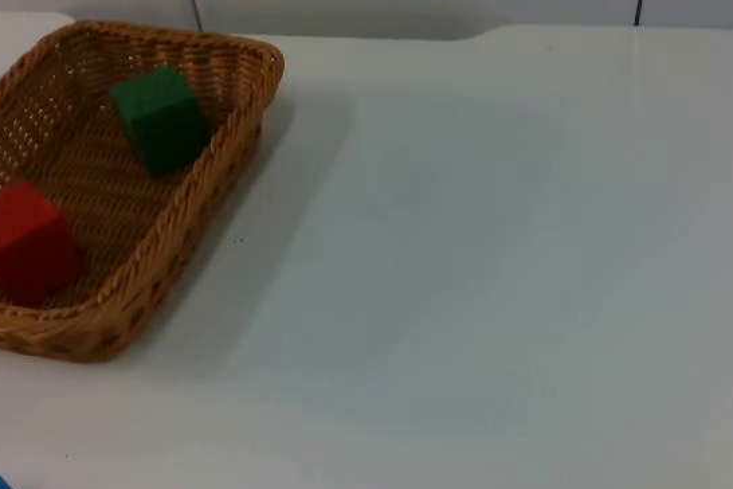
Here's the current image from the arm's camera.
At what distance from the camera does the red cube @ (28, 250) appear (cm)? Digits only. 49
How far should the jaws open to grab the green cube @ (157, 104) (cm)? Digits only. 5
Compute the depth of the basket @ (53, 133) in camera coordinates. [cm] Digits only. 62
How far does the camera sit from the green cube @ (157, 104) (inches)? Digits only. 22
